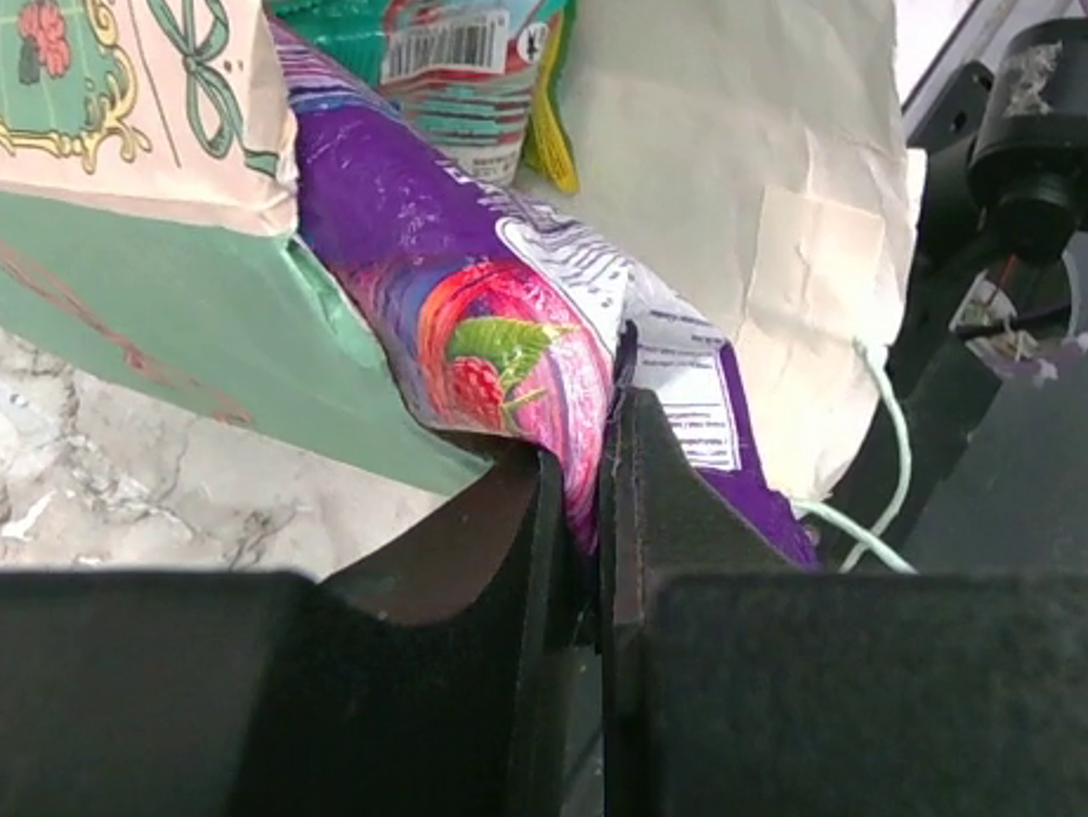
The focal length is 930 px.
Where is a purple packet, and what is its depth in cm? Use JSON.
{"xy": [496, 303], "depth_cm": 11.1}
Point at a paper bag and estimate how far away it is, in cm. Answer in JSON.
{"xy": [86, 126], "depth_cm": 12.3}
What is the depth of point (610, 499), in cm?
9.6
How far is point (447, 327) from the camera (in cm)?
11.2
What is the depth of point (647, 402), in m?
0.135
